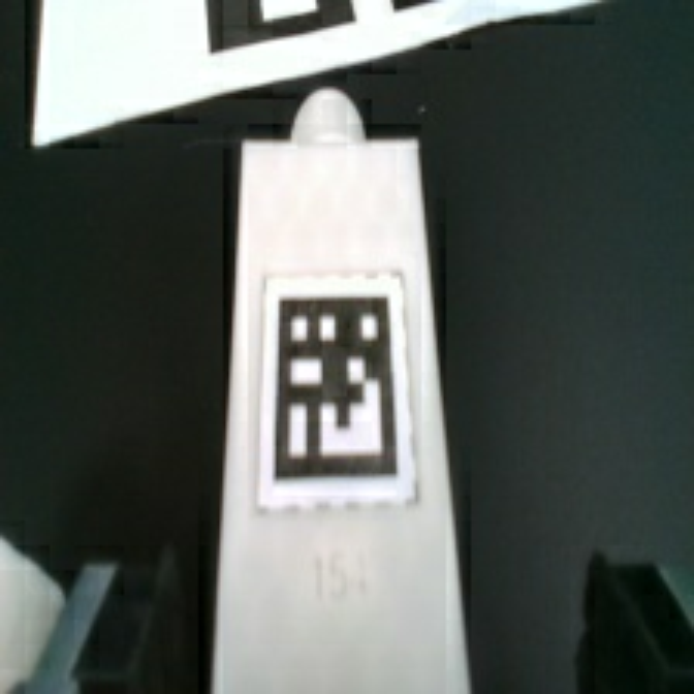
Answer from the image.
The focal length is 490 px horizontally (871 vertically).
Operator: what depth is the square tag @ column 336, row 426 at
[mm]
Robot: 78 mm
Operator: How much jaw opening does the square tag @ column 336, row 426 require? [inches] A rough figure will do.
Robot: 1 in
